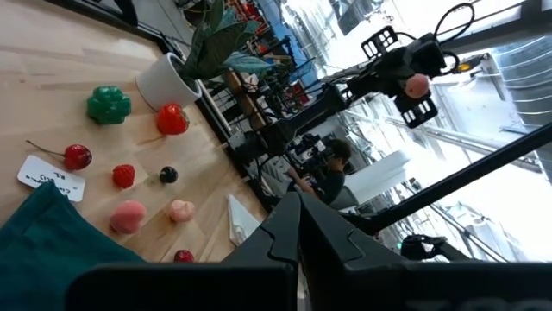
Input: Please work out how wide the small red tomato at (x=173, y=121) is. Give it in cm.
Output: 5.1 cm
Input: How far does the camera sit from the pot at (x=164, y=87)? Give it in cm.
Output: 48.7 cm
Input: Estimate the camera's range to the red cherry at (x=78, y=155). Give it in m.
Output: 0.269 m
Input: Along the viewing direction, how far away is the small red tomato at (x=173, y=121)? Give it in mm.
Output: 473 mm
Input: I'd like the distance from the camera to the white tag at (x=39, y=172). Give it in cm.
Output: 24.0 cm
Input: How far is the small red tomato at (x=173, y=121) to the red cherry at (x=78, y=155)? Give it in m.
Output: 0.213 m
